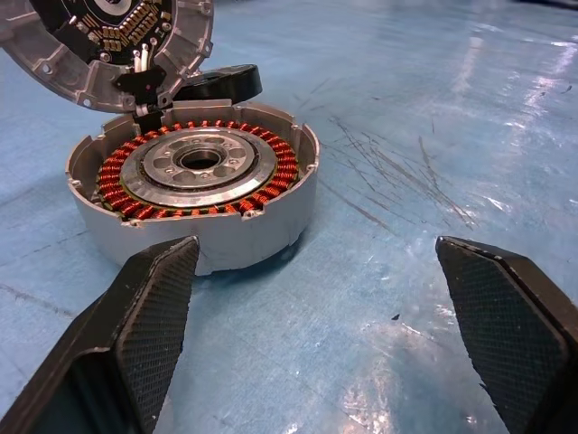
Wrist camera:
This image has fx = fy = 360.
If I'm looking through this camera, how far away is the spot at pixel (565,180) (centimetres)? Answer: roughly 19.8 cm
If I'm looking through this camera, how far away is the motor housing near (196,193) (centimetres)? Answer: roughly 12.5 cm
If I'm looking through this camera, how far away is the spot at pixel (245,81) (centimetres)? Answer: roughly 19.2 cm
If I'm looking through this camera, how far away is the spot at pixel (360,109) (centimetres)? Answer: roughly 26.4 cm
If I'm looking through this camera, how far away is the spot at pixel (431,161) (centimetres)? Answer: roughly 20.9 cm
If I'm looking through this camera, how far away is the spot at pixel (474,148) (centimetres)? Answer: roughly 22.3 cm
